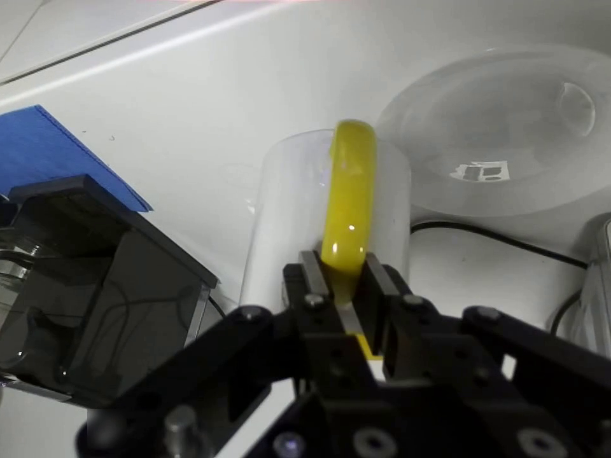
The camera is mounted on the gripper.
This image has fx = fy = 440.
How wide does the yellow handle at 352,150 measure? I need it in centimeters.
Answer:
1.6 centimeters wide.
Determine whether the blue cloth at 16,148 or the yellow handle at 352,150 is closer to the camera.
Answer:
Should be the yellow handle.
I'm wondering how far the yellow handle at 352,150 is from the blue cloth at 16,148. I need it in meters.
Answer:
Looks like 0.495 meters.
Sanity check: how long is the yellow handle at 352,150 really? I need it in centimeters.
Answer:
Estimated 6.0 centimeters.
